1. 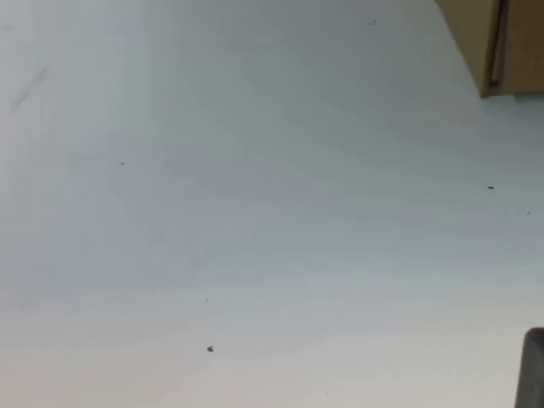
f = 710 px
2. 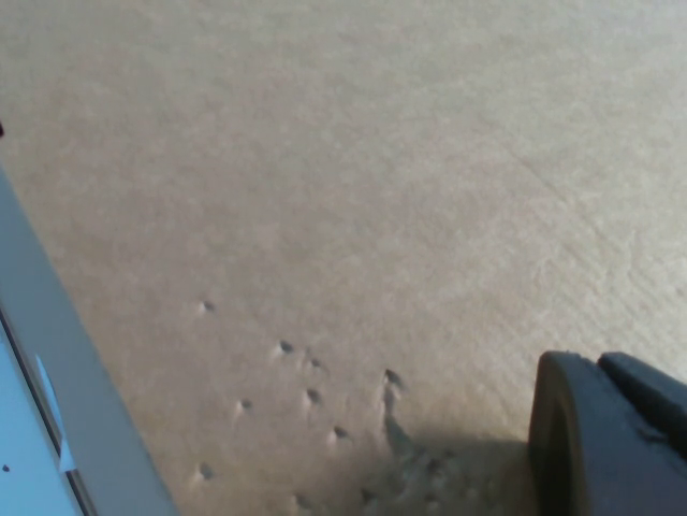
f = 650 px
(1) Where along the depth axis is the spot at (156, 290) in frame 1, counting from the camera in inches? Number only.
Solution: 12.3
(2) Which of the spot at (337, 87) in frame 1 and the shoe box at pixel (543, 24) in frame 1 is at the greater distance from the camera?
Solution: spot at (337, 87) in frame 1
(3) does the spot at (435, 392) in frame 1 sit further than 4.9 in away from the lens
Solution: Yes.
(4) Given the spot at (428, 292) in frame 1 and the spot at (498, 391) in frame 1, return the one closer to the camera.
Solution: spot at (498, 391) in frame 1
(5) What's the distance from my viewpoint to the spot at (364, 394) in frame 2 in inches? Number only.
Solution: 4.8
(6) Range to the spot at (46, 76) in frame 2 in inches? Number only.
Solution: 6.5
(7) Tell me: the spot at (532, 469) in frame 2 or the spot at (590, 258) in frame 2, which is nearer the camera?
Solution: spot at (532, 469) in frame 2
